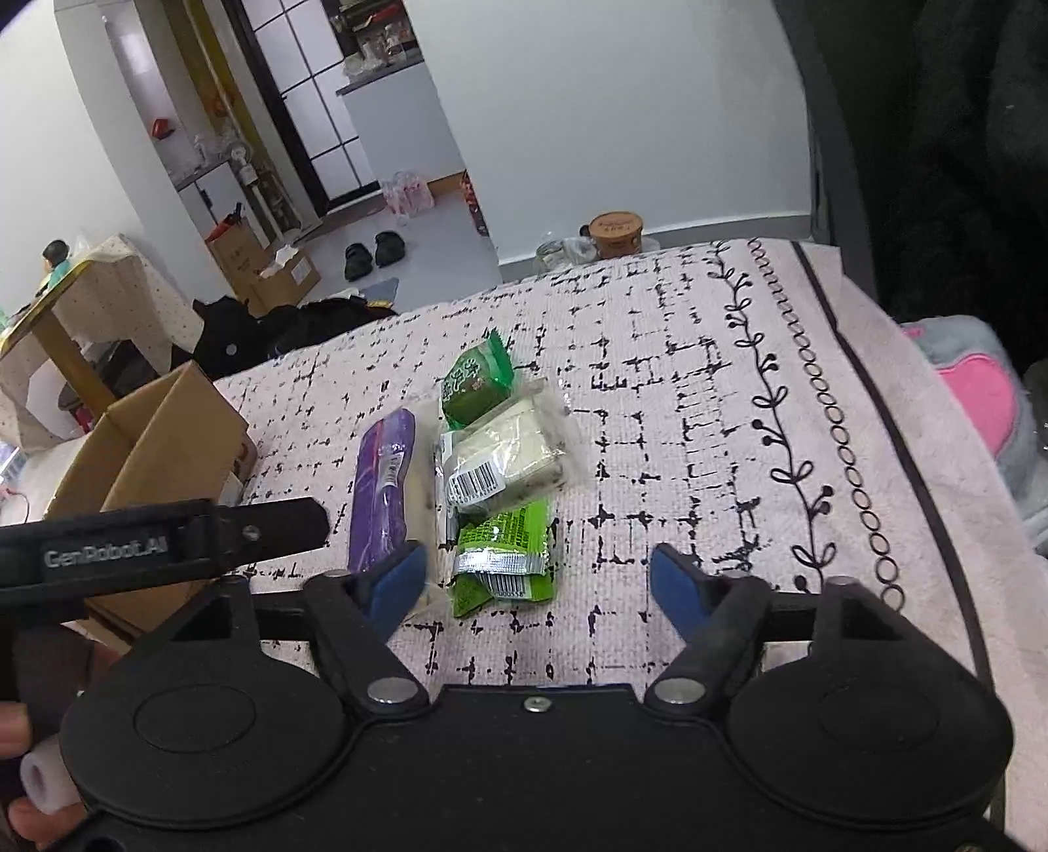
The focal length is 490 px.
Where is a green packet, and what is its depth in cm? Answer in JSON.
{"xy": [478, 383], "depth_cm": 25.7}
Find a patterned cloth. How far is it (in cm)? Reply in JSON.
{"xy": [737, 439], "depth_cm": 21.1}
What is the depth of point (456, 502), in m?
0.218
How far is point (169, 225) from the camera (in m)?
1.277
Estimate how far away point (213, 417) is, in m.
0.304
